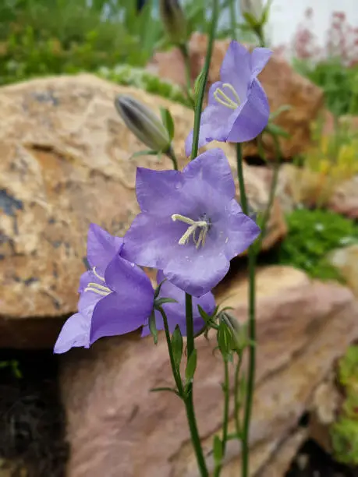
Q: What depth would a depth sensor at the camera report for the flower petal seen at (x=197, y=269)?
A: around 23.4 cm
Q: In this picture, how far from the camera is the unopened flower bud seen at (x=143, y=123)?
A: around 28.5 cm
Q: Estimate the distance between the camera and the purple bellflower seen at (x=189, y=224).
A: around 24.9 cm
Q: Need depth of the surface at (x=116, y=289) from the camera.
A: around 24.1 cm
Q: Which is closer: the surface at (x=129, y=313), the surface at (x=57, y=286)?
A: the surface at (x=129, y=313)
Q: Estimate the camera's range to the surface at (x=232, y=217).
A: around 23.2 cm
